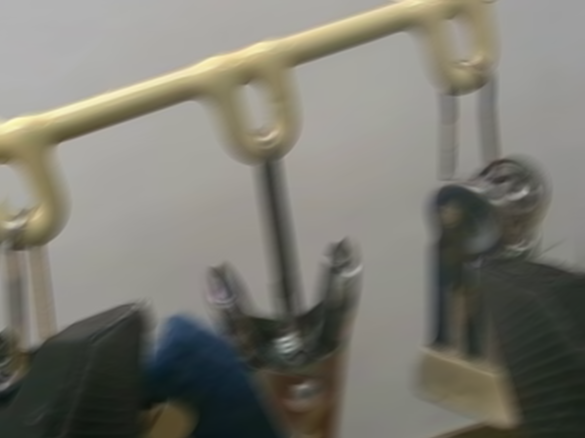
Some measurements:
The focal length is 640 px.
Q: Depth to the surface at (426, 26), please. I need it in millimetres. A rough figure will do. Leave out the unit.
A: 162
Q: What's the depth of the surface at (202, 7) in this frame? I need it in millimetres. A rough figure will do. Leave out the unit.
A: 579
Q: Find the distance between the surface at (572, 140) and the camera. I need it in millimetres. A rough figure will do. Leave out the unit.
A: 743
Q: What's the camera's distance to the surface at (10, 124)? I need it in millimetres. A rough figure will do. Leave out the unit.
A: 108
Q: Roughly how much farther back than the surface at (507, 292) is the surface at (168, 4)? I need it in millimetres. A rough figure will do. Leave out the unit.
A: 475
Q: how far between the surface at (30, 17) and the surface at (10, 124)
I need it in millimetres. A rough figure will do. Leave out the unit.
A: 491
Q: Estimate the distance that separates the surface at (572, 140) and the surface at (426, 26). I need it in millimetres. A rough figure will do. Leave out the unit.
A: 646
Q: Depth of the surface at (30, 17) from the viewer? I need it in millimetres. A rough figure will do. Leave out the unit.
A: 541
